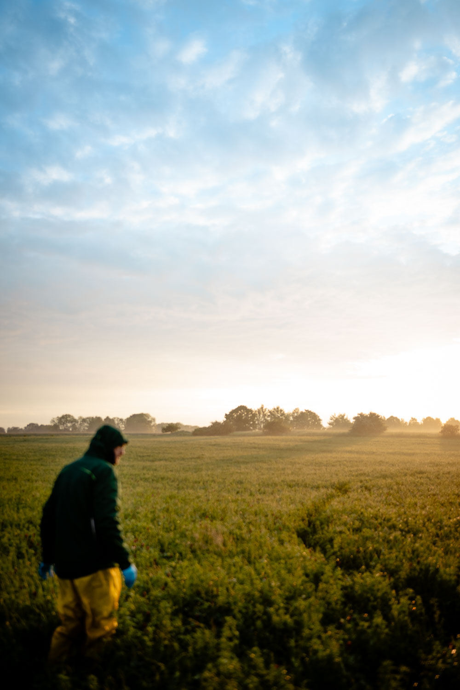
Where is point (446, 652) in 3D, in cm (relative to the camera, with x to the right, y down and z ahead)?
(305, 434, 498)

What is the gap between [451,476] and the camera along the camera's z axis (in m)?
18.8

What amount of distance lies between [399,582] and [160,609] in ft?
14.5

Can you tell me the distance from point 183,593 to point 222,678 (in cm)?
184

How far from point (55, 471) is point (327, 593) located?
1756 cm

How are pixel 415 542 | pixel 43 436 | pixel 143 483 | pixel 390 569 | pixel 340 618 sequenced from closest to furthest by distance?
1. pixel 340 618
2. pixel 390 569
3. pixel 415 542
4. pixel 143 483
5. pixel 43 436

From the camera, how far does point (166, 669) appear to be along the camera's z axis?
442 centimetres

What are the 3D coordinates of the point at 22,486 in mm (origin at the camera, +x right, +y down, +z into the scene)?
(-8787, 5985, 14945)

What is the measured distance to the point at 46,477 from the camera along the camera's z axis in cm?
1738

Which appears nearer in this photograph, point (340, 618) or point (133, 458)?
point (340, 618)

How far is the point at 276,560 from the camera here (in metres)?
7.25

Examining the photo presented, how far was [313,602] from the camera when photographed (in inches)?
223

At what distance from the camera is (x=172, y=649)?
4.75 meters

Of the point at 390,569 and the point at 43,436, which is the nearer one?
the point at 390,569

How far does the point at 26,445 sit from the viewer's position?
3753cm

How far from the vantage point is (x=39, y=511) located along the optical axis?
35.0 feet

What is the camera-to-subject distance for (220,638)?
5109 mm

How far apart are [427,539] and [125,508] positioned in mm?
8652

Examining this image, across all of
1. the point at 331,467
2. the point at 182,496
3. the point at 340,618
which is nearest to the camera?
the point at 340,618

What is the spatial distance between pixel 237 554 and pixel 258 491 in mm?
7158

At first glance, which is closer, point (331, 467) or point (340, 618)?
point (340, 618)

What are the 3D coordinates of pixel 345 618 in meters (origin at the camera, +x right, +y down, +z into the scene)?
(1.84, 4.38, 5.65)

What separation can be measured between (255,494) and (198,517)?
13.3ft
